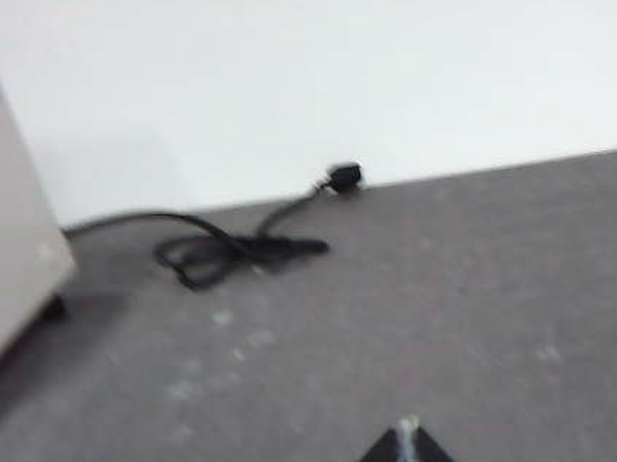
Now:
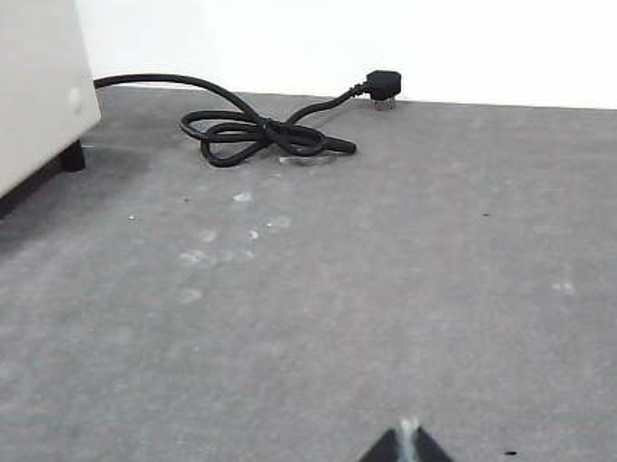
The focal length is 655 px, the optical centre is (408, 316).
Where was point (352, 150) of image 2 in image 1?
[323, 248]
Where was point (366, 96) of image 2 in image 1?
[329, 190]
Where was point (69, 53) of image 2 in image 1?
[35, 213]
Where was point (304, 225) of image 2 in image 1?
[285, 335]
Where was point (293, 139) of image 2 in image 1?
[264, 249]
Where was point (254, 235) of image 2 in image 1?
[238, 356]
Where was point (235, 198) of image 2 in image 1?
[215, 320]
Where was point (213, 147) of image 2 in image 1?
[187, 272]
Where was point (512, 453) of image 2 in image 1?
out of view
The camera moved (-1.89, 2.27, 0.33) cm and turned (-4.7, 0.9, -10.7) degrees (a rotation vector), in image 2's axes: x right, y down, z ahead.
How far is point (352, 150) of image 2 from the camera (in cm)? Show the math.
In image 1: (323, 248)
Lens distortion: small
Corrected for the turn = (323, 248) rotated by (4.7, -0.9, 10.7) degrees = (331, 177)
Disparity in y = 177 - 150 = 27 px
Pixels from centre = 177 - 316 = -139 px
Depth = (focal length * move down - pixels from centre * move ahead) / disparity = (655 * 2.27 - (-139) * 0.33) / 27 = (1486.85 - (-45.87)) / 27 = 1532.72 / 27 = 56.8 cm
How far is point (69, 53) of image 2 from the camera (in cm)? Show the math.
In image 1: (35, 213)
Lens distortion: small
Corrected for the turn = (35, 213) rotated by (4.7, -0.9, 10.7) degrees = (45, 85)
Disparity in y = 85 - 53 = 32 px
Pixels from centre = 85 - 316 = -231 px
Depth = (focal length * move down - pixels from centre * move ahead) / disparity = (655 * 2.27 - (-231) * 0.33) / 32 = (1486.85 - (-76.23)) / 32 = 1563.08 / 32 = 48.8 cm
